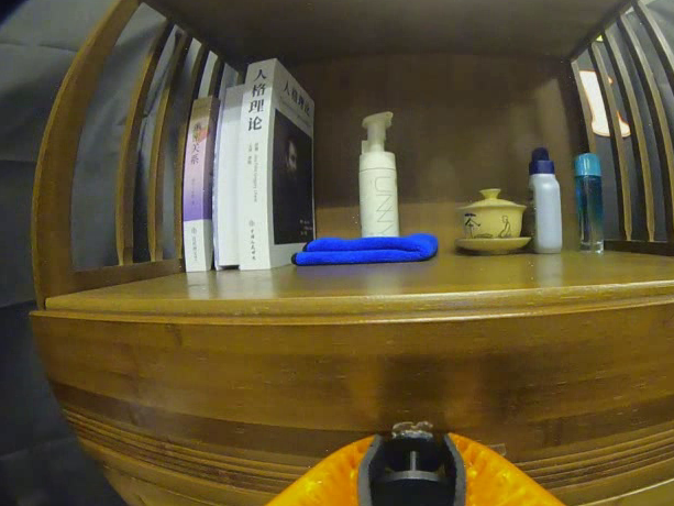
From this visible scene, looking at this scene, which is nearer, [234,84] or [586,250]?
[586,250]

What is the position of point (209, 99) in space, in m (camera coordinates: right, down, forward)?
(-0.161, -0.210, 0.377)

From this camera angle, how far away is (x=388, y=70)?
48.4 centimetres

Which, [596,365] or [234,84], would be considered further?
[234,84]

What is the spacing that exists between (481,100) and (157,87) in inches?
16.96

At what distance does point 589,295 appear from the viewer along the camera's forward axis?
132 mm

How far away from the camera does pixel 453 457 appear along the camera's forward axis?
0.104 meters

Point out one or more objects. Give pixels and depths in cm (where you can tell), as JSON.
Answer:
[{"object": "dark round drawer knob", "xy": [411, 479], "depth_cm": 9.9}, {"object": "teal bottle", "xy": [588, 200], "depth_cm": 34.9}, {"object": "folded blue cloth", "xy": [367, 249], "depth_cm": 35.5}, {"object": "wooden countertop", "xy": [468, 281]}, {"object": "white pump bottle", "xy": [378, 176], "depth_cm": 38.8}]

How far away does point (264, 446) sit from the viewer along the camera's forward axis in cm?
16.3

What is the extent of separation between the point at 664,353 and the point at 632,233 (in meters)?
0.290

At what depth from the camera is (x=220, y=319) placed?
172 millimetres

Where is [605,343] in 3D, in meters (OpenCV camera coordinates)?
(0.116, 0.044, 0.121)

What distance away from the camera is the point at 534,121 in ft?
1.437

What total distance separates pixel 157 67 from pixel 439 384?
445 mm

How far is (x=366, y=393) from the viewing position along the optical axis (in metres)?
0.151

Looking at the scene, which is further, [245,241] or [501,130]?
[501,130]

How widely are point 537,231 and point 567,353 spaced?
261 millimetres

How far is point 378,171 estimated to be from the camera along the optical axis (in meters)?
0.388
